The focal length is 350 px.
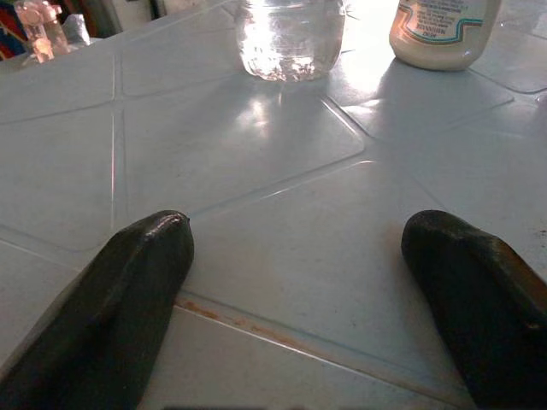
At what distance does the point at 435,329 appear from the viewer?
0.088 m

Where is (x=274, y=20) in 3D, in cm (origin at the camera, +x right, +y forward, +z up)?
(-0.1, 16.4, 8.8)

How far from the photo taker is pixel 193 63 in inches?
8.64

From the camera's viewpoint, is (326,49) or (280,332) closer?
(280,332)

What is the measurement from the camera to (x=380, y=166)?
0.137 m

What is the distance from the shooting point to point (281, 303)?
0.094 metres

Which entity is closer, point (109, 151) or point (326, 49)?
point (109, 151)

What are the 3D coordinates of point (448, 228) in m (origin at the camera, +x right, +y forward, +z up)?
(0.041, 0.082, -0.006)

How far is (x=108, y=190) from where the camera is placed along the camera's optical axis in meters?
0.129

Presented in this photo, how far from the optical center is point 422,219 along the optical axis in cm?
9.3

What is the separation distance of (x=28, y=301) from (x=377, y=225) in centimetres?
10.6

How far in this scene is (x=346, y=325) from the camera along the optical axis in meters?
0.089

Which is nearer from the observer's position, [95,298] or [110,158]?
[95,298]

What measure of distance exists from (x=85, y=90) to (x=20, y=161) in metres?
0.069

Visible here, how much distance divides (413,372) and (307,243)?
4.6 cm

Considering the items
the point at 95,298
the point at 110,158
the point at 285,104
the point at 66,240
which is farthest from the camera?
the point at 285,104

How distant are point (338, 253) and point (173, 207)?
5.9 centimetres

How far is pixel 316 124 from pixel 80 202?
0.104 meters

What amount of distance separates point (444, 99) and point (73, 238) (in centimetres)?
18.2

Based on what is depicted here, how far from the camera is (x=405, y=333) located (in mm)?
87

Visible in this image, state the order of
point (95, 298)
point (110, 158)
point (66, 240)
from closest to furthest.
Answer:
point (95, 298) < point (66, 240) < point (110, 158)

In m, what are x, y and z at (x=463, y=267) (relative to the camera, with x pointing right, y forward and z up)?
(0.040, 0.074, -0.014)

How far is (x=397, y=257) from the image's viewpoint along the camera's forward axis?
0.105 m
